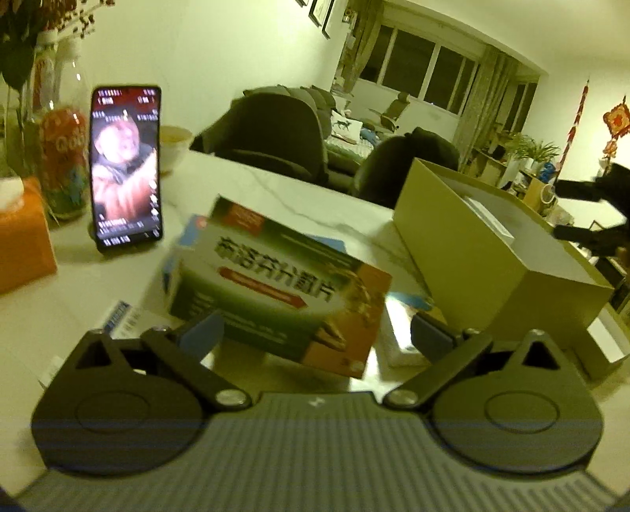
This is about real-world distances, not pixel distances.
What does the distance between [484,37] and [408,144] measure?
131.17 inches

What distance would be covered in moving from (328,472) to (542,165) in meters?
3.575

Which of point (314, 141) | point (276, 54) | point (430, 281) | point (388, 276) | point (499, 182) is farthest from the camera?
point (499, 182)

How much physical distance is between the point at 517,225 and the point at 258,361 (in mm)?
471

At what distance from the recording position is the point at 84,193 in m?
0.248

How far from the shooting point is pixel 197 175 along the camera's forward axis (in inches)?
16.69

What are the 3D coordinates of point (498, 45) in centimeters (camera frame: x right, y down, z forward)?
(234.4, -255.2, 257.7)

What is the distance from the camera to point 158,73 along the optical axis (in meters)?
0.617

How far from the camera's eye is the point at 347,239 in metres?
0.380

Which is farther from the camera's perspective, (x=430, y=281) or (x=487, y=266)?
(x=430, y=281)

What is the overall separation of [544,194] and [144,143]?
3.337 metres

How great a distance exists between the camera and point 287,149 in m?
1.051

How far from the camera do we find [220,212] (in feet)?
0.593

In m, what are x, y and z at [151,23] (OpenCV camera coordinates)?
(-0.408, -0.542, 0.479)

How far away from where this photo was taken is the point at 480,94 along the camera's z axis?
3709mm

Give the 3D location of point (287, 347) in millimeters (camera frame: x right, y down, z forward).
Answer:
(-19, 67, 180)

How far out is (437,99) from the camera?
4.088m

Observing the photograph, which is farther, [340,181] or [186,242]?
[340,181]

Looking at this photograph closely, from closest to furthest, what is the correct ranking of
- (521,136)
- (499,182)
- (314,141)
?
(314,141), (521,136), (499,182)

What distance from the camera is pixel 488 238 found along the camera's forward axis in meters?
0.237

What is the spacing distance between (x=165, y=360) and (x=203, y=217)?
0.237 m

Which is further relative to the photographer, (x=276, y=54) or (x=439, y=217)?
(x=276, y=54)

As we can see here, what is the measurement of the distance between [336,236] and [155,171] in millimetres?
232
